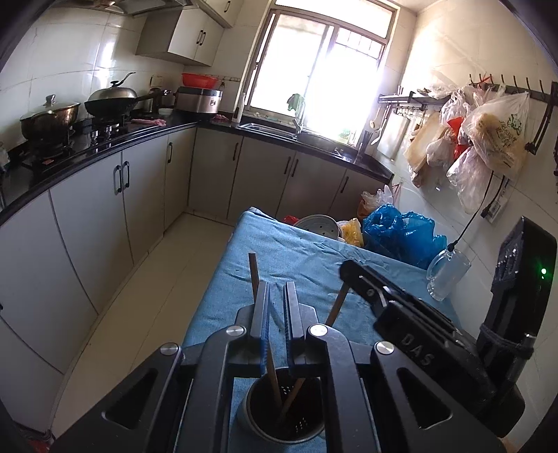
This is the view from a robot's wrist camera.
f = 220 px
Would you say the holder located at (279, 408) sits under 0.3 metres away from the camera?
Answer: Yes.
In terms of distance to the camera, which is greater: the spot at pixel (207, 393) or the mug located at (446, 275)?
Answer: mug located at (446, 275)
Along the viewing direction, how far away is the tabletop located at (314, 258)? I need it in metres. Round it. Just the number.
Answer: 0.50
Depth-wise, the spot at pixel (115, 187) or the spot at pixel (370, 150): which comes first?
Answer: spot at pixel (115, 187)
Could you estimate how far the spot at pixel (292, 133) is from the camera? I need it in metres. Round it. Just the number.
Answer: 1.65
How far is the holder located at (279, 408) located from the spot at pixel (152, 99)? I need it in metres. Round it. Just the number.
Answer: 1.80
